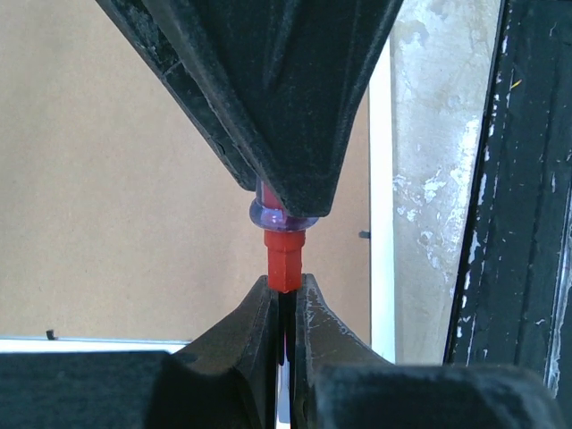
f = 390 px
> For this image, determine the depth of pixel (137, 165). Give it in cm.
Approximately 29.2 cm
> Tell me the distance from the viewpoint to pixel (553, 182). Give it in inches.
Approximately 10.2 in
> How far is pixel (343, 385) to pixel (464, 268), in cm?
Approximately 25.8 cm
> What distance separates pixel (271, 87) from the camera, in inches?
Approximately 2.9 in
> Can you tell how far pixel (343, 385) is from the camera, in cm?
Approximately 3.1 cm
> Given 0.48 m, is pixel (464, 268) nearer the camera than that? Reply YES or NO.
YES
